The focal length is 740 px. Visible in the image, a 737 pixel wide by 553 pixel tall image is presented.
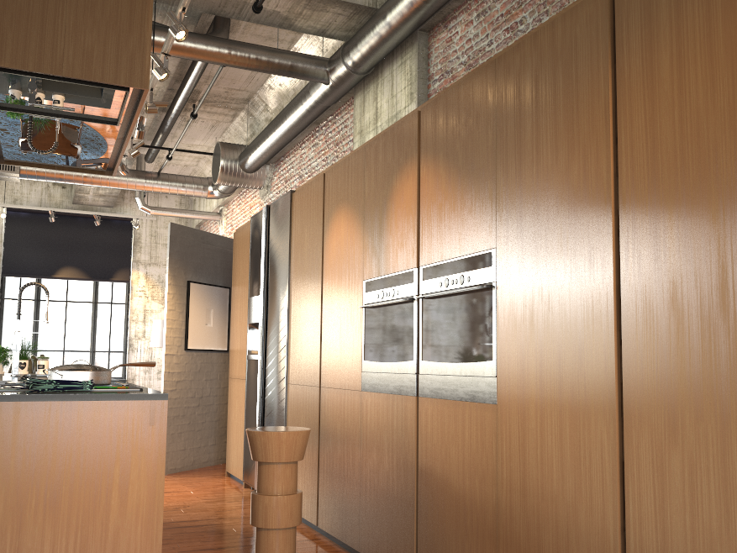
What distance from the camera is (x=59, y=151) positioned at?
4145mm

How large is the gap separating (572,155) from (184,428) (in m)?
7.44

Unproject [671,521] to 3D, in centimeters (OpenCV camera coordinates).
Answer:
(109, 88, 264)

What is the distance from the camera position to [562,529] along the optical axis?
3.19 metres

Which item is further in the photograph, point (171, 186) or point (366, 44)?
point (171, 186)

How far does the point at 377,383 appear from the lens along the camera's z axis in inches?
200

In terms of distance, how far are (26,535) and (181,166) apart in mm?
12977

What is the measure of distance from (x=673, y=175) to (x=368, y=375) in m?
2.94

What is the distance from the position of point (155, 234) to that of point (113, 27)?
549 inches

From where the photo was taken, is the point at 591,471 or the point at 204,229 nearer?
the point at 591,471

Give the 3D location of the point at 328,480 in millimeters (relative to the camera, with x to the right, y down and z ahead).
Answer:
(-316, 1599, 5831)

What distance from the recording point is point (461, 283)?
4101mm

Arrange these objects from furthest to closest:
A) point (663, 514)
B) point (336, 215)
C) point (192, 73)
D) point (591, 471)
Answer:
point (192, 73) > point (336, 215) > point (591, 471) > point (663, 514)

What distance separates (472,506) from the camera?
3.87 m

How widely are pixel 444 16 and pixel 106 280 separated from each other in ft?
38.0

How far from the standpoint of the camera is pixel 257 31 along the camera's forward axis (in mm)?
8857

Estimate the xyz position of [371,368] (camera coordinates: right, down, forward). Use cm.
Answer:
(2, 64, 518)

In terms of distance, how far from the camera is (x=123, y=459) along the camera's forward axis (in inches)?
113

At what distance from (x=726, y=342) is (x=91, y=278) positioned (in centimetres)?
1508

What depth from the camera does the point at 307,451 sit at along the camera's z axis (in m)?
6.31

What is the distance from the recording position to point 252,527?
6276 mm

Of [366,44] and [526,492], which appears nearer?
[526,492]

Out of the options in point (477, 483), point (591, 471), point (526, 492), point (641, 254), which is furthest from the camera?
point (477, 483)
